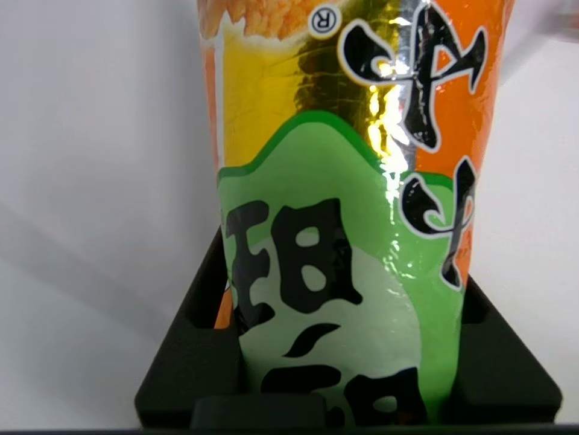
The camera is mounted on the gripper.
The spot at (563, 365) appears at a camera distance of 33.9cm.
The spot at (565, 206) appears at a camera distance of 41.8cm.
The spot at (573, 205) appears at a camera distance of 41.6cm.
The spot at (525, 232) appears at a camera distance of 41.4cm.
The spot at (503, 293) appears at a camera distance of 38.6cm.
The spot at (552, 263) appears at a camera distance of 39.0cm.
